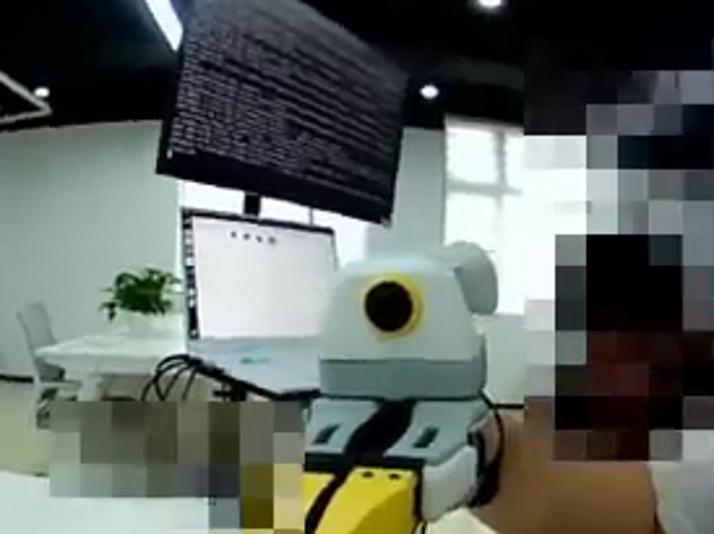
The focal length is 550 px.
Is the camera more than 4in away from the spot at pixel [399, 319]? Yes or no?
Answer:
Yes
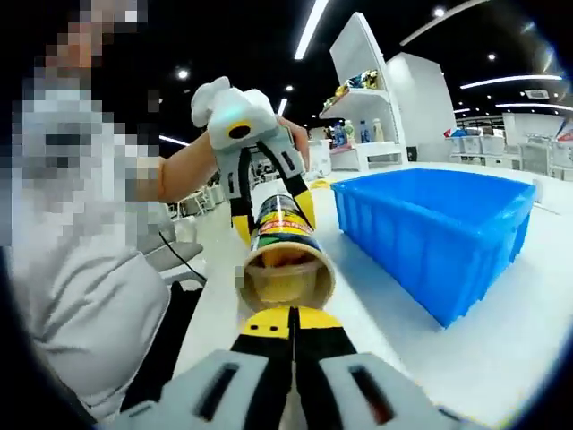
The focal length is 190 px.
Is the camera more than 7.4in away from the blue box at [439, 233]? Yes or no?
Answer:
No
